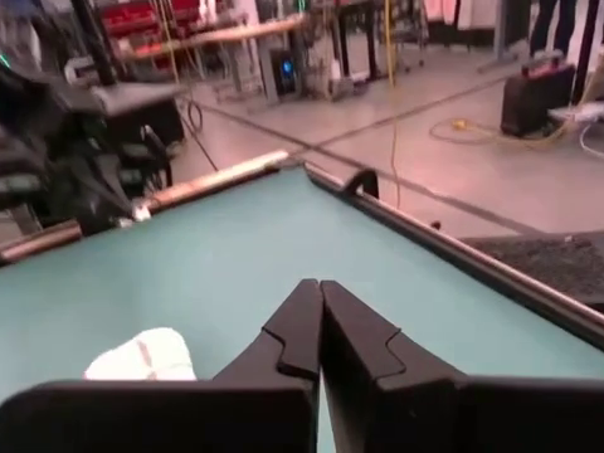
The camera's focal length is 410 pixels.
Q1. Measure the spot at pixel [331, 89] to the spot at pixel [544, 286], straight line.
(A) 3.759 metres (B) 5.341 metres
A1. A

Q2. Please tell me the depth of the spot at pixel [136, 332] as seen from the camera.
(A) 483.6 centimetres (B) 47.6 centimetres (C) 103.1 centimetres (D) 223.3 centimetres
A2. B

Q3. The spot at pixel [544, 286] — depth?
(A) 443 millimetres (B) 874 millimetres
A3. A

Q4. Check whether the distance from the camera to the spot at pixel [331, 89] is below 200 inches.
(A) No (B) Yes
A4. B

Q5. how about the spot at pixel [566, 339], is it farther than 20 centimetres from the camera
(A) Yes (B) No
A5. A

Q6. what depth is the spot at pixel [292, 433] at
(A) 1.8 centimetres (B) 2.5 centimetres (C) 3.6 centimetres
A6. C

